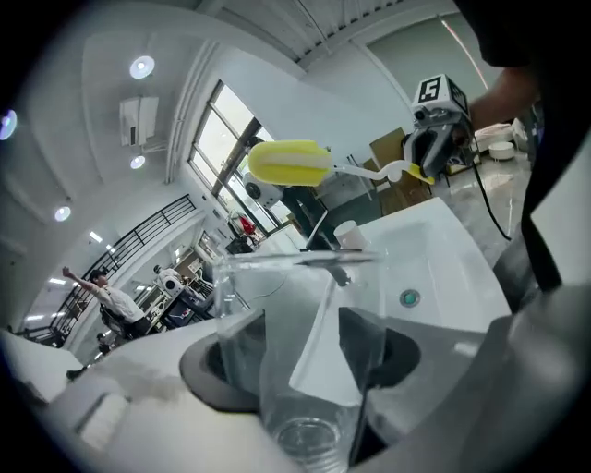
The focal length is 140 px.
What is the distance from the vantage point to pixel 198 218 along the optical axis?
4.787m

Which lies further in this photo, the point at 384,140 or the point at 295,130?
the point at 295,130

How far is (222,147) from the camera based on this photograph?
3.180 metres

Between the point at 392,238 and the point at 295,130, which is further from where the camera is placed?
the point at 295,130

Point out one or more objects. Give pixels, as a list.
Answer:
- clear cup (308, 276)

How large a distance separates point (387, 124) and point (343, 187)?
1328 millimetres

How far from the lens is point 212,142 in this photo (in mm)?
3176

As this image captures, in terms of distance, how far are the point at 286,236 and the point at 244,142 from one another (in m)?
2.534

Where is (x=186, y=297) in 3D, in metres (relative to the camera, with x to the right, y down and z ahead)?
(-1.228, 0.614, 1.201)

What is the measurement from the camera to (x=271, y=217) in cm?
413.4

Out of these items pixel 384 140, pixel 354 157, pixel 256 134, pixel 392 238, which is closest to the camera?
pixel 392 238

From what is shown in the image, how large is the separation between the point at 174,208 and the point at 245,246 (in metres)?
3.267

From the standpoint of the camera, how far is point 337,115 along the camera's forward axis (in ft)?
5.738

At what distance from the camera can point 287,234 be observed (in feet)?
10.875

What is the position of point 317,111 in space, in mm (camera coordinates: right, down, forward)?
(292, -2147, 1813)

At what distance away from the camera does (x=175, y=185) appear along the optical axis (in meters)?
4.375

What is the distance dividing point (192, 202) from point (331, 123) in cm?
581.3

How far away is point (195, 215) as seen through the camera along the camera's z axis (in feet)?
15.440
